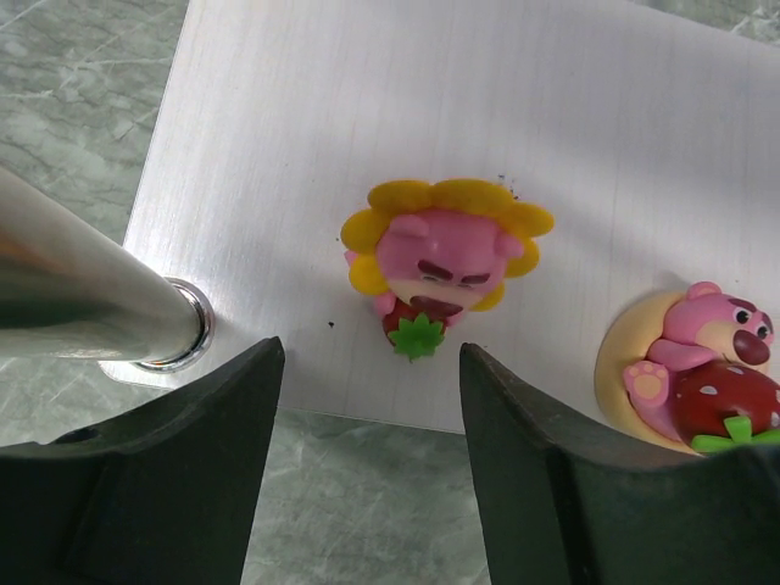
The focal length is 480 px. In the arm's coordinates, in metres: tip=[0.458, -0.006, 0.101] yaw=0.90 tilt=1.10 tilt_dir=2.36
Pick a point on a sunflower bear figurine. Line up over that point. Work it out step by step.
Sunflower bear figurine: pixel (434, 250)
Going straight down, the gripper lands at: (360, 356)
Error right in the picture ≈ 0.007 m
Error up in the picture ≈ 0.021 m
Picture right, in the arm's axes = (cos(yaw), sin(yaw)) = (cos(0.90), sin(0.90)) = (0.622, 0.783)
Picture up, in the arm's axes = (-sin(yaw), cos(yaw)) = (-0.783, 0.622)
Move = error right · picture right + error up · picture up = 0.007 · (0.622, 0.783) + 0.021 · (-0.783, 0.622) = (-0.012, 0.019) m
Target = tip + move = (0.458, -0.006) + (-0.012, 0.019) = (0.446, 0.013) m
Distance to move = √((-0.012)² + 0.019²) = 0.022 m
Already lined up (within 0.02 m)? 0.022 ≥ 0.02, so no
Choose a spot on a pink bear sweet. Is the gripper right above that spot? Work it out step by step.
Pink bear sweet: pixel (711, 326)
Going straight down, the gripper lands at: (360, 356)
Error right in the picture ≈ 0.112 m
Error up in the picture ≈ 0.011 m
Picture right, in the arm's axes = (cos(yaw), sin(yaw)) = (cos(0.90), sin(0.90)) = (0.622, 0.783)
Picture up, in the arm's axes = (-sin(yaw), cos(yaw)) = (-0.783, 0.622)
Move = error right · picture right + error up · picture up = 0.112 · (0.622, 0.783) + 0.011 · (-0.783, 0.622) = (0.061, 0.095) m
Target = tip + move = (0.458, -0.006) + (0.061, 0.095) = (0.519, 0.089) m
Distance to move = √(0.061² + 0.095²) = 0.113 m
Lined up (within 0.02 m)? 0.113 ≥ 0.02, so no
